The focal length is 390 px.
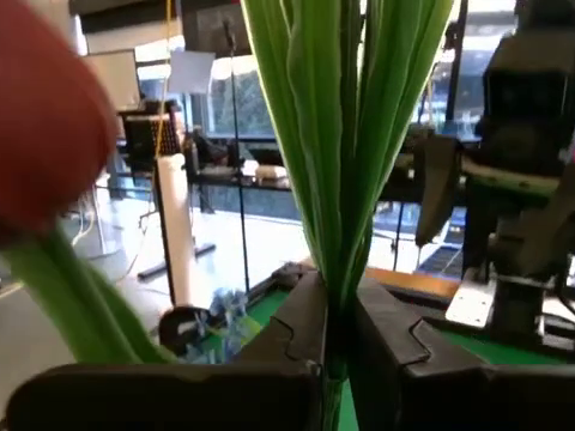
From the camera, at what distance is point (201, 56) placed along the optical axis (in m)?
3.61

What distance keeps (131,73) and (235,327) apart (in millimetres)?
4122

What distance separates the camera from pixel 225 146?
9.822 feet

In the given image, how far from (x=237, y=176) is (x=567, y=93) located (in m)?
2.15

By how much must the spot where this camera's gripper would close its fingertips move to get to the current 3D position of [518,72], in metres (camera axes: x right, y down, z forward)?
(0.118, -0.102, 0.107)

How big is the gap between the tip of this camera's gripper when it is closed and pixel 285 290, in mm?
562

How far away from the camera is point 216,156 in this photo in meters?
2.91

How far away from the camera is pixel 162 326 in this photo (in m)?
0.54

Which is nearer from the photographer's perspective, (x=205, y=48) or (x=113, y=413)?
(x=113, y=413)

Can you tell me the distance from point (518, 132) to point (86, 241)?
13.903 ft

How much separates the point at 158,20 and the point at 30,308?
2967 mm

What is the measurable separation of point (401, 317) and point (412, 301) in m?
0.52

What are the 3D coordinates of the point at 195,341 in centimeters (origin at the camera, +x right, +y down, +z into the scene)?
(-11.6, 16.0, 49.3)

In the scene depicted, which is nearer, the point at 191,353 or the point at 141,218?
the point at 191,353

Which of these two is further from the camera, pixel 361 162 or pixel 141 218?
pixel 141 218

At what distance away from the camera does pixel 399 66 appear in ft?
0.26

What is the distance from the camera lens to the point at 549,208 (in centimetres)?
23.3

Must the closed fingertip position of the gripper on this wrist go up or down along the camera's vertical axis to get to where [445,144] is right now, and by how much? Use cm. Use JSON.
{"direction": "up", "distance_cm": 6.6}

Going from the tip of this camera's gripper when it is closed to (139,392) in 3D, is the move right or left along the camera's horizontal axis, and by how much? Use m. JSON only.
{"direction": "left", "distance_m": 0.028}

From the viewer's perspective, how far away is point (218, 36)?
3.70m

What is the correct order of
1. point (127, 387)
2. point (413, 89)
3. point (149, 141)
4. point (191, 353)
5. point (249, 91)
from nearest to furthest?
point (127, 387)
point (413, 89)
point (191, 353)
point (149, 141)
point (249, 91)

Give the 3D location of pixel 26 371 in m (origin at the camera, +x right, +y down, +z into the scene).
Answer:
(-1.345, 0.808, 2.028)

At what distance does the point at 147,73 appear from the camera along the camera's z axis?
408.4cm

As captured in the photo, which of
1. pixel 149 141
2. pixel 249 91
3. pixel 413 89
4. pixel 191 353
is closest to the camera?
pixel 413 89

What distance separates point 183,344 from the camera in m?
0.49

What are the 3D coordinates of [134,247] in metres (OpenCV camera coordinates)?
(-1.445, 0.302, 3.727)

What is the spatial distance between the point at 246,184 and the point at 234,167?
0.47m
